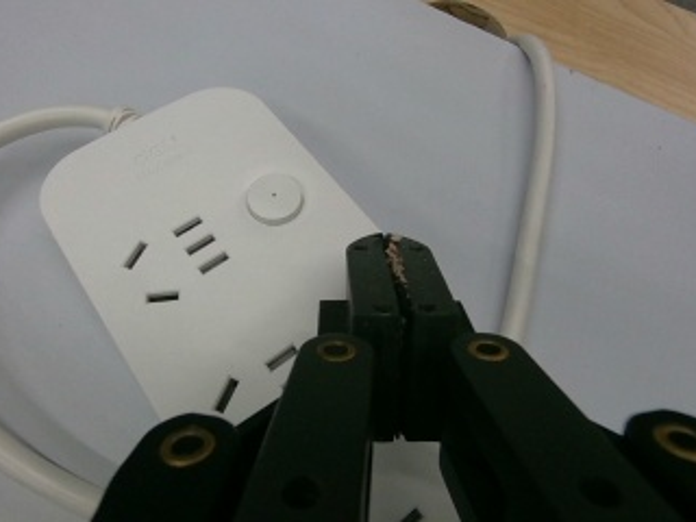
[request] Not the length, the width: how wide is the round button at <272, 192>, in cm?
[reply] 1.4 cm
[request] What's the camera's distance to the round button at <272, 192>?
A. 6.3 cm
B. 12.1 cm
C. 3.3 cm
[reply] B. 12.1 cm
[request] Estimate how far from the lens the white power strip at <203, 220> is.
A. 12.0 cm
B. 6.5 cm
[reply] A. 12.0 cm
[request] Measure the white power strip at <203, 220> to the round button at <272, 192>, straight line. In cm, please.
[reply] 1.9 cm
